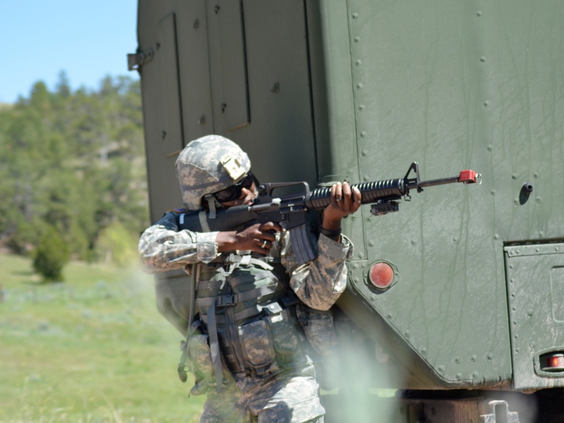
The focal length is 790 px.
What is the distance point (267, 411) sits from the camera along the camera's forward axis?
10.9 feet

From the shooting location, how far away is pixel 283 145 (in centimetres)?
364

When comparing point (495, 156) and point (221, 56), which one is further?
point (221, 56)

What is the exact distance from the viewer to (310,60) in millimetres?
3396

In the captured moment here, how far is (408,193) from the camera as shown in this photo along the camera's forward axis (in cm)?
312

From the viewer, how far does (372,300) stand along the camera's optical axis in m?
3.33

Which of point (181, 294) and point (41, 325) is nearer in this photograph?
point (181, 294)

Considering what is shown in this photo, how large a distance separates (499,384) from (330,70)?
5.08 ft

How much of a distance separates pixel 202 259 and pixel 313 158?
65 centimetres

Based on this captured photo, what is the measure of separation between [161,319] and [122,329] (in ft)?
21.1

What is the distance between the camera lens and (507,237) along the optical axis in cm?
351

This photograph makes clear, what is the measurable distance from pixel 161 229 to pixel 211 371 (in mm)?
673

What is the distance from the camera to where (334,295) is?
324 centimetres

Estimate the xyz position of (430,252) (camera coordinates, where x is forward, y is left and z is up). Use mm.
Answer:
(3417, -637, -174)

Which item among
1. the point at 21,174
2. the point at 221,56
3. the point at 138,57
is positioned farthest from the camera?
the point at 21,174

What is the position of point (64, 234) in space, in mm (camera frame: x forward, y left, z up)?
(73986, 20330, -2122)

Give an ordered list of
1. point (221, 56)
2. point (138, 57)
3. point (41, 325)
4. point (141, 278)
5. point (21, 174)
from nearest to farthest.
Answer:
point (221, 56), point (138, 57), point (141, 278), point (41, 325), point (21, 174)

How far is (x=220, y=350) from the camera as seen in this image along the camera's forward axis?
11.4ft

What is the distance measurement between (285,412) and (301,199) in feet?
2.92

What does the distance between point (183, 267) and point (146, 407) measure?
809cm

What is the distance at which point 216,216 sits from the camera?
3551 mm

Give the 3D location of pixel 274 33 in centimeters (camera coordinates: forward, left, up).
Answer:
(364, 4, 82)
